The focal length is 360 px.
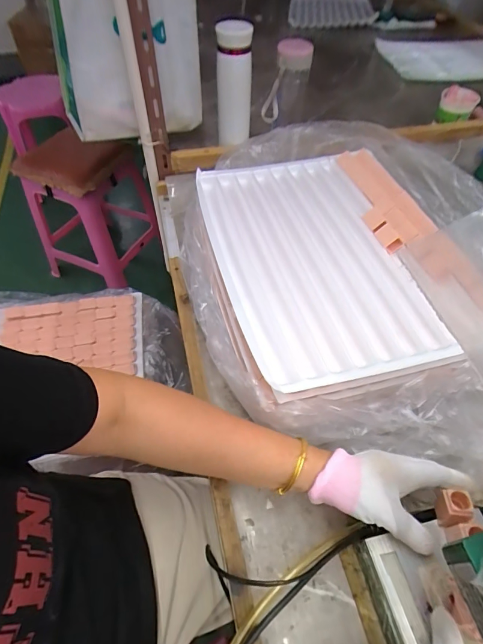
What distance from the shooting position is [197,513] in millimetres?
477

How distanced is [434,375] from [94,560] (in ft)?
1.26

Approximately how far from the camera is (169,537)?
0.45 metres

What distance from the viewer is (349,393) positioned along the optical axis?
0.40 metres

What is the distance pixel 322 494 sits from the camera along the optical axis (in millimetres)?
337

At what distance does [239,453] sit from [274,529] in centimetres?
11.4

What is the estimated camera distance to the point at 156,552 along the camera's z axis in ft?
1.43

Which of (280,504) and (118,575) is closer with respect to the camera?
(118,575)

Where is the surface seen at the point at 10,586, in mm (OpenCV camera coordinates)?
(-134, 154, 211)

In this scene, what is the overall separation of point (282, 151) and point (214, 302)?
308mm

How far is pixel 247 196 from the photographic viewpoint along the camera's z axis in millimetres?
619

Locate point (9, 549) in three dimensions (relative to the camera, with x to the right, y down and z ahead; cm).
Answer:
(-14.0, 13.7, 21.8)

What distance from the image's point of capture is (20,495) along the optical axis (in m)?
0.24

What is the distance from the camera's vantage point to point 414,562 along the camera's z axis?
332 mm

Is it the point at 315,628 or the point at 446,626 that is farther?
the point at 315,628

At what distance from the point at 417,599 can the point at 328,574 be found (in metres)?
0.08

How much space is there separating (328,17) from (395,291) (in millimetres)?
1352

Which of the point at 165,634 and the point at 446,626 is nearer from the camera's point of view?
the point at 446,626

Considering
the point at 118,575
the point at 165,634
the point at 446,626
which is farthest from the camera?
the point at 165,634

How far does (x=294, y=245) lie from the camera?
2.474 feet

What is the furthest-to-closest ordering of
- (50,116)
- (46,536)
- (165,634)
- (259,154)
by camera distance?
(50,116) → (259,154) → (165,634) → (46,536)

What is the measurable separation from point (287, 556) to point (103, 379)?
261 mm

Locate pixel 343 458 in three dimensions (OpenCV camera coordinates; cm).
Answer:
(9.9, 13.3, 35.3)
